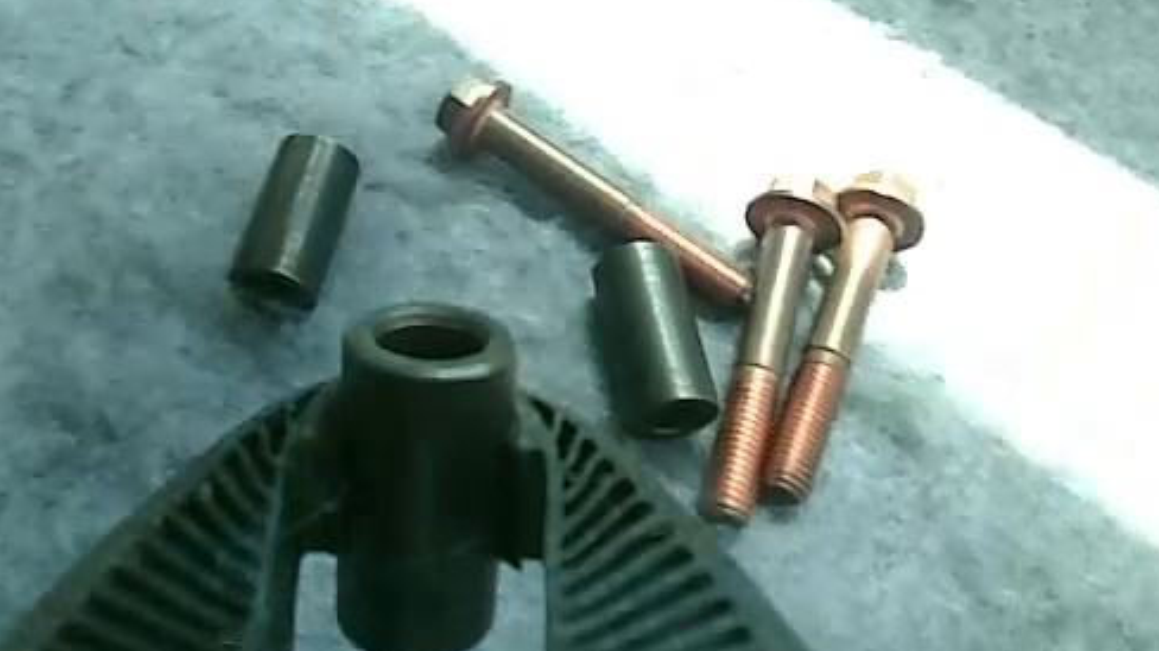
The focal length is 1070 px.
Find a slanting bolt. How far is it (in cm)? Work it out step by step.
Location: (792, 217)
Edges: (751, 512), (799, 179)
Size in pixels = √((799 - 751)² + (512 - 179)²) = 336 px
Actual size ≈ 6.9 cm
Distance from the camera = focal length × actual size / size in pixels = 1070 × 6.9 / 336 = 22.0 cm
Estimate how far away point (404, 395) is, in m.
0.110
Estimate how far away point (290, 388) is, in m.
0.202
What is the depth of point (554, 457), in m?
0.111
